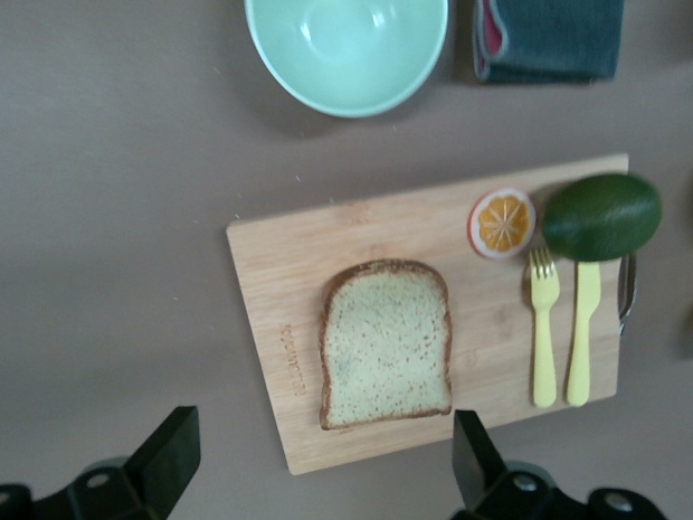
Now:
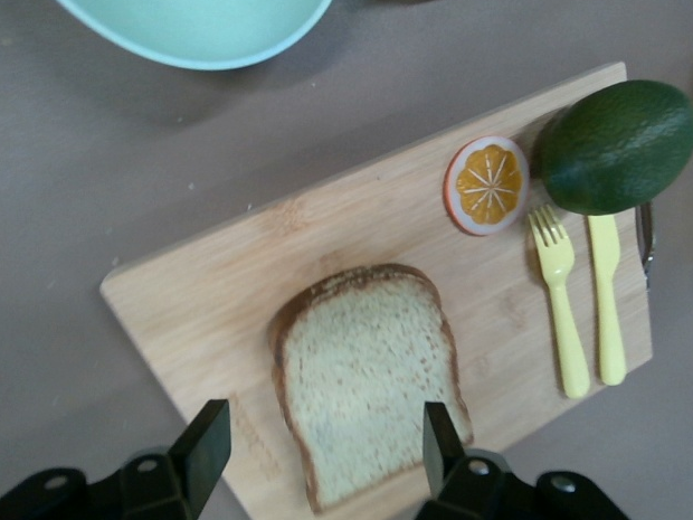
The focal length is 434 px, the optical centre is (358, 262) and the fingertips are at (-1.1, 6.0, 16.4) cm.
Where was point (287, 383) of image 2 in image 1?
[328, 325]
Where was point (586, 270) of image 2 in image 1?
[569, 306]
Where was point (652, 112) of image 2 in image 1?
[623, 197]
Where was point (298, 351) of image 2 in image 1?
[341, 305]
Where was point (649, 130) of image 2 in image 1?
[619, 209]
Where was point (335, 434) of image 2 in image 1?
[351, 373]
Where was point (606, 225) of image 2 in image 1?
[592, 275]
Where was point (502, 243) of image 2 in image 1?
[505, 268]
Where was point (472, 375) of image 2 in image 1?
[461, 363]
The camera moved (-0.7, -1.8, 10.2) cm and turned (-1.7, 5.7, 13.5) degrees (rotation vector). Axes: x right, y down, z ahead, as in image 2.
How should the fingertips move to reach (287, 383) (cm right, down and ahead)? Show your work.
Match in image 1: (328, 325)
Lens distortion: small
Corrected for the turn = (328, 325) rotated by (1.7, -5.7, -13.5) degrees = (299, 323)
Parallax in y = 323 − 383 = -60 px
Pixels from centre = 323 − 262 = 61 px
Depth = (focal length × move down − pixels from centre × move ahead) / parallax = (434 × (-1.8) − 61 × 10.2) / (-60) = (-781.2 − 622.2) / (-60) = -1403.4 / (-60) = 23.4 cm
Right of the camera = (x − centre x) × depth / focal length = (287 − 358) × 23.4 / 434 = -3.8 cm
Down from the camera = (y − centre y) × depth / focal length = (383 − 262) × 23.4 / 434 = 6.5 cm
From the fingertips = (right, down, depth) − fingertips = (-3.8, 6.5, 23.4) − (-1.1, 6.0, 16.4) = (-2.7, 0.5, 7.0) cm
Between the fingers? no
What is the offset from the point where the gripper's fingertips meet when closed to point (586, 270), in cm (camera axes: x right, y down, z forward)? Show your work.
Match in image 1: (569, 306)
Lens distortion: small
Corrected for the turn = (569, 306) rotated by (1.7, -5.7, -13.5) degrees = (521, 248)
Parallax in x = 521 − 586 = -65 px
Pixels from centre = 521 − 358 = 163 px
Depth = (focal length × move right − pixels from centre × move ahead) / parallax = (434 × (-0.7) − 163 × 10.2) / (-65) = (-303.8 − 1662.6) / (-65) = -1966.4 / (-65) = 30.3 cm
Right of the camera = (x − centre x) × depth / focal length = (586 − 358) × 30.3 / 434 = 15.9 cm
Down from the camera = (y − centre y) × depth / focal length = (270 − 262) × 30.3 / 434 = 0.6 cm
From the fingertips = (right, down, depth) − fingertips = (15.9, 0.6, 30.3) − (-1.1, 6.0, 16.4) = (17.0, -5.4, 13.9) cm
Between the fingers? no
